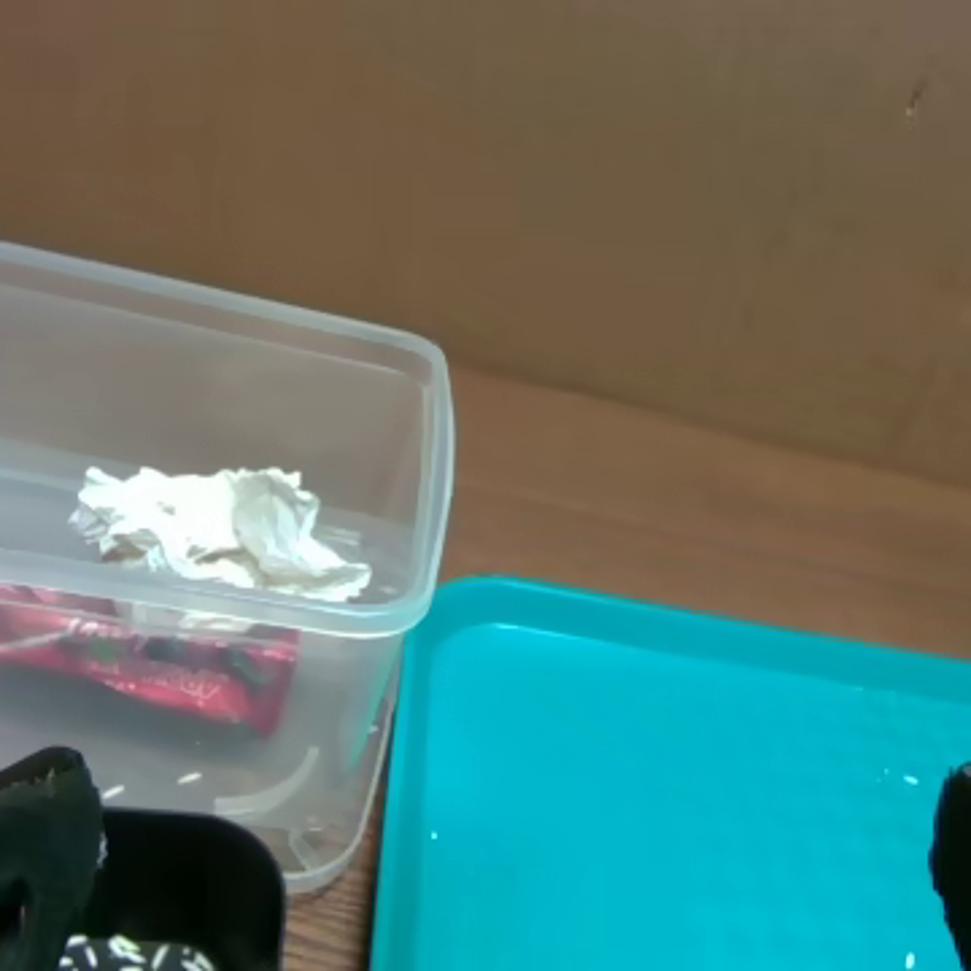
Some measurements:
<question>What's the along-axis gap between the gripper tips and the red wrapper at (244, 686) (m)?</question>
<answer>It's 0.117 metres.</answer>
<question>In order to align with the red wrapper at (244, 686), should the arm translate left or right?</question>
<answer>The answer is left.</answer>
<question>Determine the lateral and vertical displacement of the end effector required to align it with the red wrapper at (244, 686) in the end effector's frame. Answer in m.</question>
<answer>You'd move 0.074 metres to the left and 0.080 metres down.</answer>
